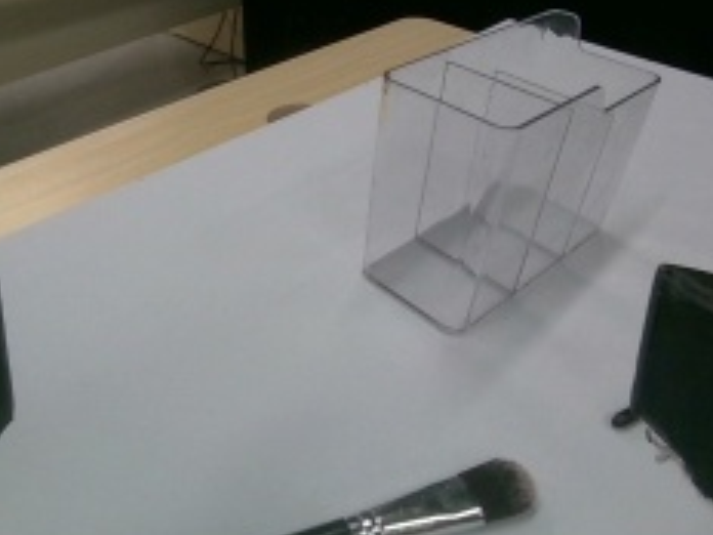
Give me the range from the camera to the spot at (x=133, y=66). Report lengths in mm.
1845 millimetres
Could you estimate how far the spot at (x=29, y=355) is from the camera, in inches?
10.3 inches
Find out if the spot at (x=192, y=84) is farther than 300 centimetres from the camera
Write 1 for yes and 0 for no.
0
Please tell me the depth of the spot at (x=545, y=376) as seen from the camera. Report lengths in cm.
28.6 centimetres
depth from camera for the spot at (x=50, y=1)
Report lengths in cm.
134.1 centimetres
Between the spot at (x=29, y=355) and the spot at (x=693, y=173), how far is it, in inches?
15.0 inches
